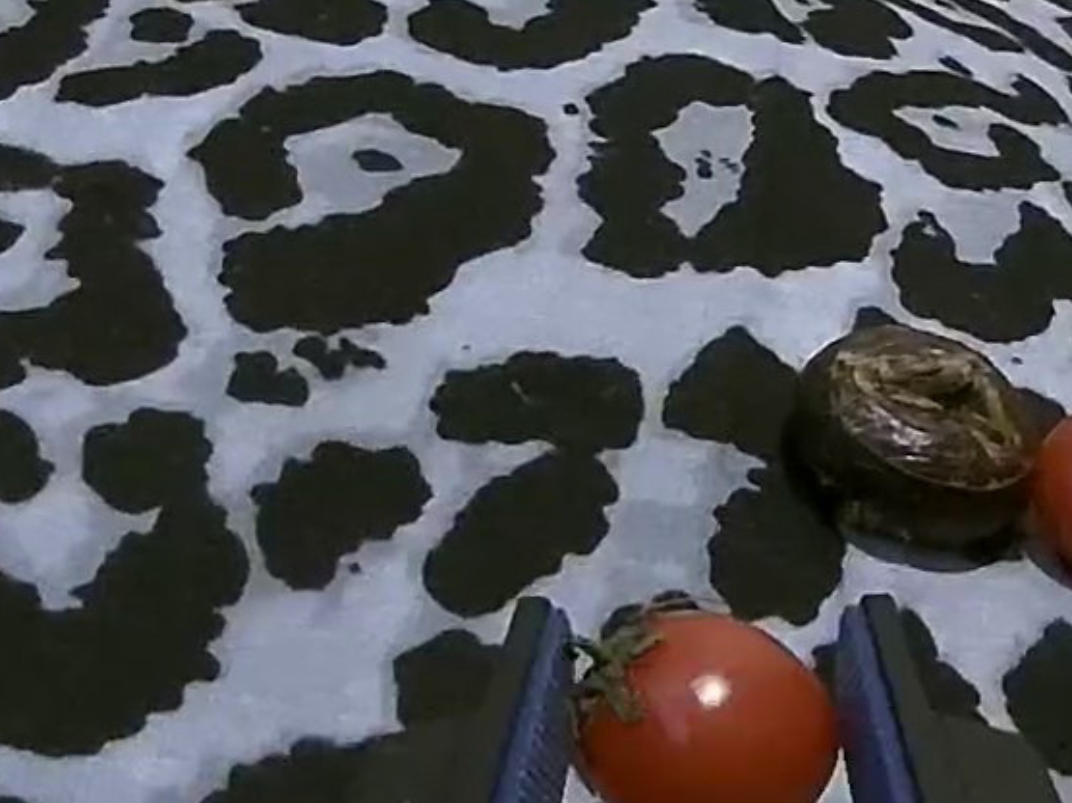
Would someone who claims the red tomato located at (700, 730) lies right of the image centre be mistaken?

no

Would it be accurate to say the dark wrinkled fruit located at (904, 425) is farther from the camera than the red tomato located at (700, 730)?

yes

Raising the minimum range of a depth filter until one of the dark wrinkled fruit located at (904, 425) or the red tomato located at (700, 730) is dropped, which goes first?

the red tomato

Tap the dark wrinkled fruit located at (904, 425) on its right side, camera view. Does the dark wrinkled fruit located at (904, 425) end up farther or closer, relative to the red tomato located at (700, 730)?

closer

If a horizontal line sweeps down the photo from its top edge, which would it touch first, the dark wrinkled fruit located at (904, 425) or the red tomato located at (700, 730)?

the dark wrinkled fruit

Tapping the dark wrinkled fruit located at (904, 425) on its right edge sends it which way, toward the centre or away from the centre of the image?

toward the centre

